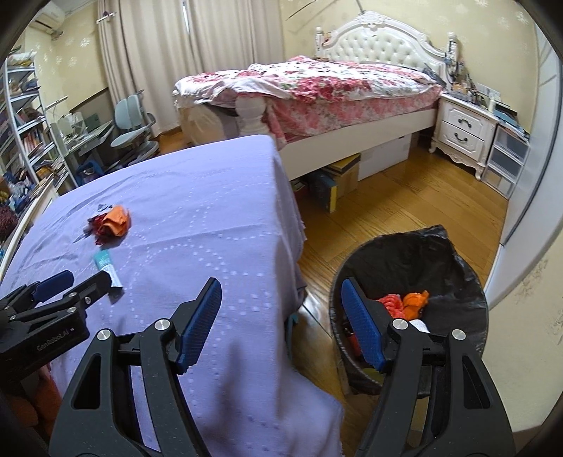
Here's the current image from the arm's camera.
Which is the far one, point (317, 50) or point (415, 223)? point (317, 50)
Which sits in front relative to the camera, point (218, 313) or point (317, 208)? point (218, 313)
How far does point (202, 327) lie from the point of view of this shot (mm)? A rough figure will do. about 82mm
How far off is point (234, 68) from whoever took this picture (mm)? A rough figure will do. about 2354mm
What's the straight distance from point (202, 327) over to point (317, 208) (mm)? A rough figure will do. about 1060mm
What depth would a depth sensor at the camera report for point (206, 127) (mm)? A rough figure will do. about 1139mm
